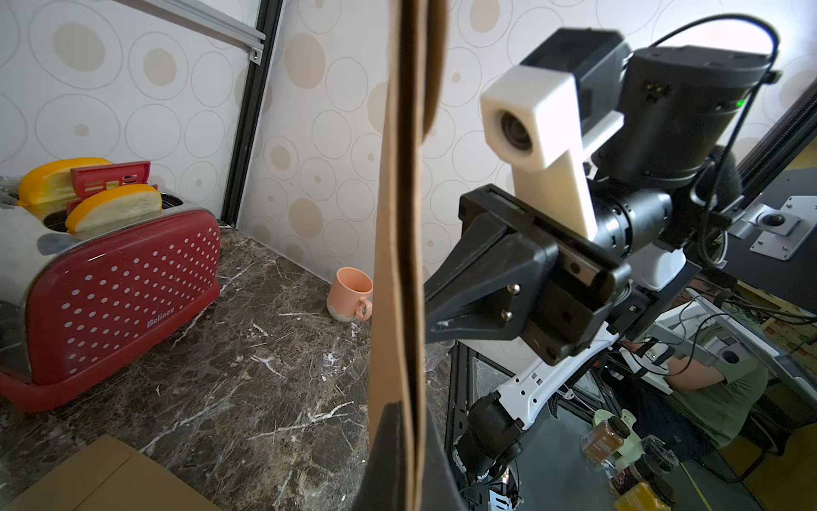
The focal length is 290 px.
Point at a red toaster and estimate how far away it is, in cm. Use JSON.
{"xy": [109, 283], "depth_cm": 32.9}
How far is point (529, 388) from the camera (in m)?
0.46
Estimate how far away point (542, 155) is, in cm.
11.3
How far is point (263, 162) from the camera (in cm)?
77.2
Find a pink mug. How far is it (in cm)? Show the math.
Pixel: (352, 291)
Endpoints: (349, 321), (351, 267)
Size in pixels = sqrt((351 - 349)**2 + (321 - 267)**2) = 54 px
Physical size ~ 11.9 cm
Depth = focal length * physical size / size in pixels = 290 * 11.9 / 54 = 63.9 cm
